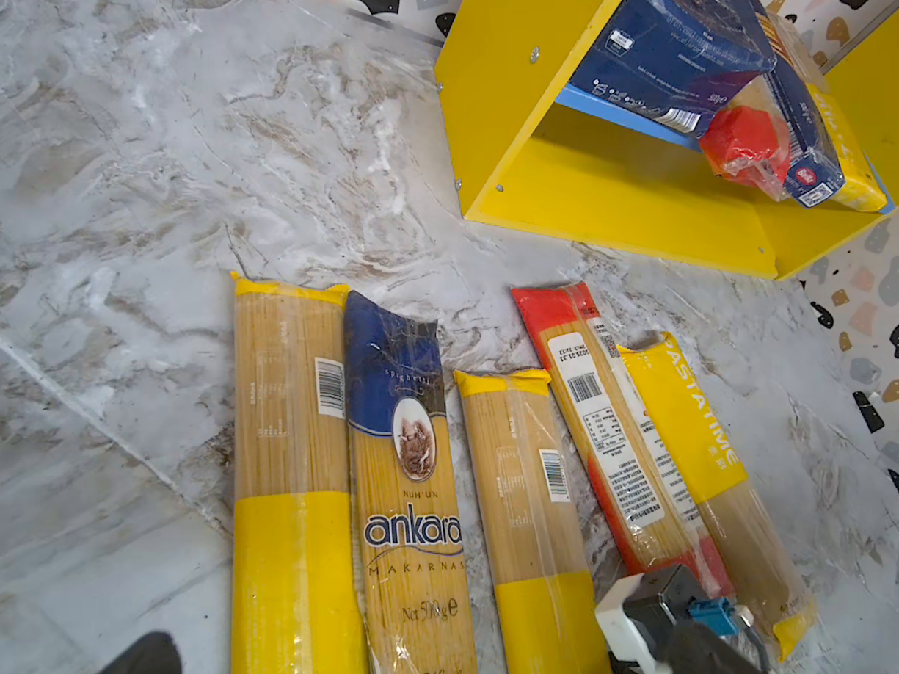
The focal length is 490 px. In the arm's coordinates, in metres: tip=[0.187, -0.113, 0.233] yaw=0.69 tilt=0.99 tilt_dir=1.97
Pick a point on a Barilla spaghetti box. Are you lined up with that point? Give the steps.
Barilla spaghetti box: pixel (679, 51)
Where the gripper would land if it went straight down: (267, 655)
Offset right in the picture: about 0.205 m
Offset up in the picture: about 0.348 m
Picture right, in the arm's axes = (cos(yaw), sin(yaw)) = (cos(0.69), sin(0.69)) = (0.771, 0.637)
Picture up, in the arm's axes = (-sin(yaw), cos(yaw)) = (-0.637, 0.771)
Move = offset right * picture right + offset up * picture up = 0.205 * (0.771, 0.637) + 0.348 * (-0.637, 0.771) = (-0.064, 0.399) m
New position = tip + move = (0.187, -0.113) + (-0.064, 0.399) = (0.123, 0.286) m
Distance to move = sqrt((-0.064)^2 + 0.399^2) = 0.404 m
Lined up (within 0.02 m)? 0.404 >= 0.02, so no
